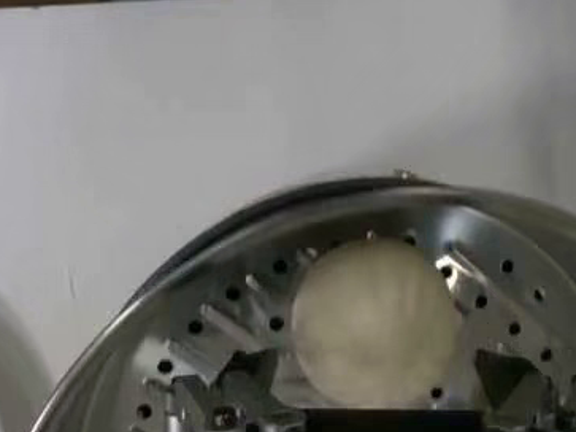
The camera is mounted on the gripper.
Who's closer to the camera, the point at (310, 337) or the point at (116, 323)?
Pretty sure it's the point at (116, 323).
How far away does the point at (119, 18) sit from the point where this was shot (centimeters)?
The point at (119, 18) sits about 37.2 centimetres away.
How distant is the point at (96, 108) from the point at (310, 337) (centimeters)?
It's about 24.5 centimetres.
Where along the depth axis is the point at (96, 108), counting from the camera (centimeters)?
About 37.5 centimetres from the camera.
Judge whether the point at (360, 61) lies more than 20 centimetres away from the camera. Yes or no?
Yes
How much distance separates the camera from the point at (16, 215) (centimeters)?
The point at (16, 215) sits about 37.7 centimetres away.
